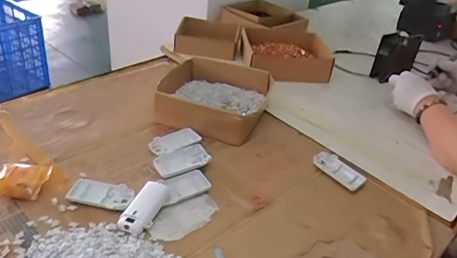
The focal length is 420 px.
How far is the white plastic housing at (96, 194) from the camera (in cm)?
65.1
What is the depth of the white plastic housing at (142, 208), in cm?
63.1
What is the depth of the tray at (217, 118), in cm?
87.7
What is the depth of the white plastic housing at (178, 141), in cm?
78.4
